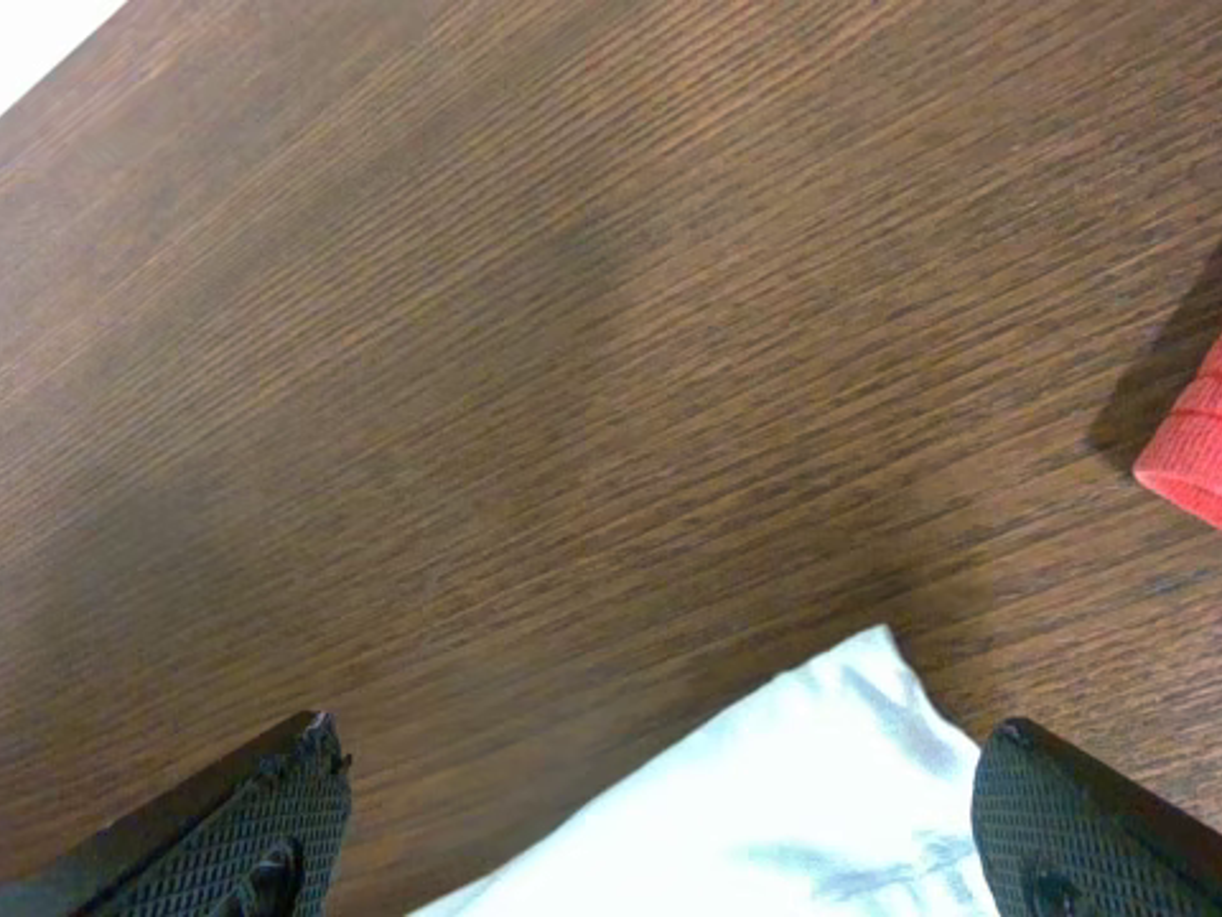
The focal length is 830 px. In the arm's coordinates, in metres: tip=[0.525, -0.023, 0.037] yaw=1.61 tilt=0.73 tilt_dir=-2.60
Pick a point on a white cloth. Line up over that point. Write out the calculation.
White cloth: at (795, 813)
Spot straight below the gripper: (763, 719)
Offset right in the image ≈ 0.004 m
Offset up in the image ≈ -0.014 m
Image right, in the arm's axes = (cos(yaw), sin(yaw)) = (cos(1.61), sin(1.61)) = (-0.039, 0.999)
Image up, in the arm's axes = (-sin(yaw), cos(yaw)) = (-0.999, -0.039)
Move = offset right × image right + offset up × image up = 0.004 × (-0.039, 0.999) + (-0.014) × (-0.999, -0.039) = (0.014, 0.005) m
Target = tip + move = (0.525, -0.023) + (0.014, 0.005) = (0.539, -0.018) m
Length of the move = √(0.014² + 0.005²) = 0.015 m
Lined up before the move (within 0.02 m)? 0.015 < 0.02, so yes
